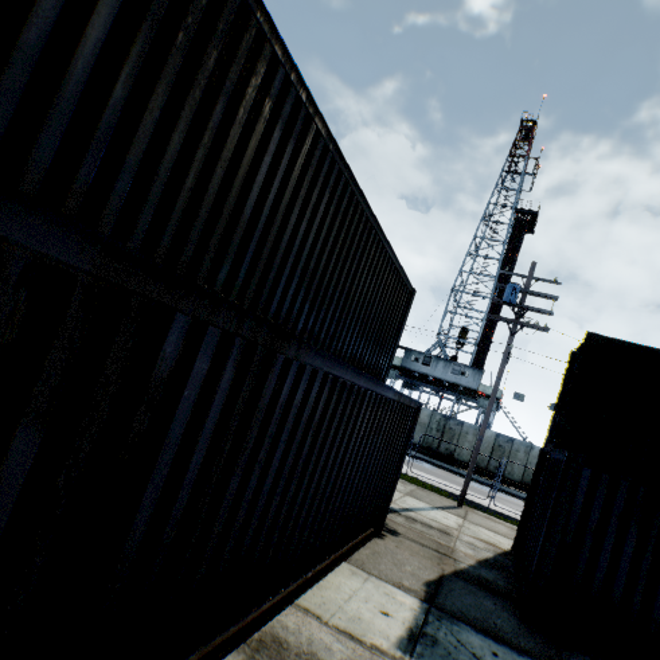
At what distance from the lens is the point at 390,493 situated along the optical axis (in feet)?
30.5

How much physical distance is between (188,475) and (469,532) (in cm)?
1155

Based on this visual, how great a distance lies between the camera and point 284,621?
15.9ft

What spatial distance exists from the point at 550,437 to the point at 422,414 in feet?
72.1

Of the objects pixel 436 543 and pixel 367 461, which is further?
pixel 436 543

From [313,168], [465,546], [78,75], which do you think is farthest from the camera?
[465,546]

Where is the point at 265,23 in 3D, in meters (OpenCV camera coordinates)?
(-0.63, -3.07, 4.47)

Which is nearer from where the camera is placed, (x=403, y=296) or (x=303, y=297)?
(x=303, y=297)

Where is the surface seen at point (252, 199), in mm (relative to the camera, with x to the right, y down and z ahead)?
(-867, -1469, 4996)

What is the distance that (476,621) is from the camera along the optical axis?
21.1 ft

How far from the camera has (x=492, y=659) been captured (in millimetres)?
5447

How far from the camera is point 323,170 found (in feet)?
20.3

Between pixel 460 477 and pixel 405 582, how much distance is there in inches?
865

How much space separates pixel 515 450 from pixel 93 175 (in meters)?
32.2

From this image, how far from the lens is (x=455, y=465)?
31.1 meters

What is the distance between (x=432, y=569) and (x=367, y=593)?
248cm

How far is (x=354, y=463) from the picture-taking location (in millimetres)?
6310

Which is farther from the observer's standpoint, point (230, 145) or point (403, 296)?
point (403, 296)

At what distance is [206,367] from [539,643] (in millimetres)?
7134

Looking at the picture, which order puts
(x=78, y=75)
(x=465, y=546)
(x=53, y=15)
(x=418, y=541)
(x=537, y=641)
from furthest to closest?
(x=465, y=546), (x=418, y=541), (x=537, y=641), (x=78, y=75), (x=53, y=15)

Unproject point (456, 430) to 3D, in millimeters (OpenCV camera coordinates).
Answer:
(9623, 7668, 31741)

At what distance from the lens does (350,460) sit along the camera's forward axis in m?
6.06

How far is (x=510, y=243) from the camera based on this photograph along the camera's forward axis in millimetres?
45198
